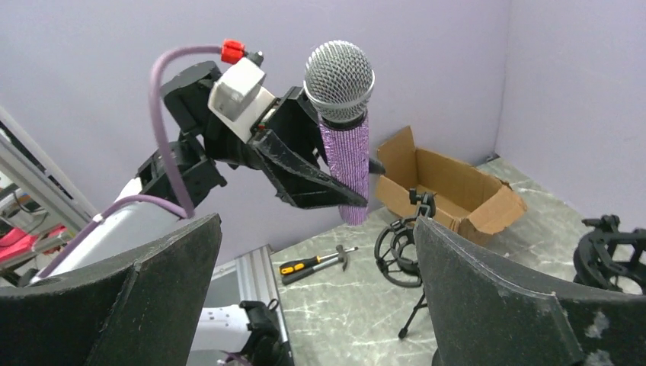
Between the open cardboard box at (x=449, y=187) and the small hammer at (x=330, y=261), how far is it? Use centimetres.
35.1 centimeters.

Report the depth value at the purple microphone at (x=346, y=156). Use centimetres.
28.2 centimeters.

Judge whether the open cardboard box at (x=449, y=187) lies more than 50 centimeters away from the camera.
Yep.

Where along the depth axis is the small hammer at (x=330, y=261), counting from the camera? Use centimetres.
80.2 centimeters.

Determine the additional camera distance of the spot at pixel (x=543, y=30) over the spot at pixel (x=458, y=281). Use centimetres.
57.7 centimeters.

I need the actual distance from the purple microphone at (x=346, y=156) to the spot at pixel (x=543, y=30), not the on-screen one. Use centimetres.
65.0 centimeters.

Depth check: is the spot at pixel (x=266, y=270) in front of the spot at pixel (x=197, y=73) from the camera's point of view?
Nope.

